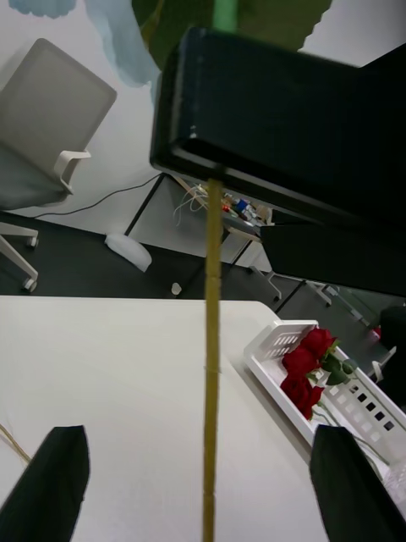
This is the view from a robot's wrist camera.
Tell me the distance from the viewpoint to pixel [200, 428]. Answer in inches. The camera sees pixel [200, 428] at a depth of 19.4 in.
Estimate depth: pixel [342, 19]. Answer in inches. From the viewpoint of this photo, pixel [342, 19] is 88.1 in away.
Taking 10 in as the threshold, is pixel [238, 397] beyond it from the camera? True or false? true
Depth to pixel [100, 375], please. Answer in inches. Pixel [100, 375] is at a depth of 18.2 in.
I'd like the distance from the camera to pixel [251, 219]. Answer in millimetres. From the viewpoint of this photo, pixel [251, 219] is 2563 mm away.
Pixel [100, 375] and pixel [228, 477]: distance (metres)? Pixel [100, 375] and pixel [228, 477] sit about 0.225 m from each other.
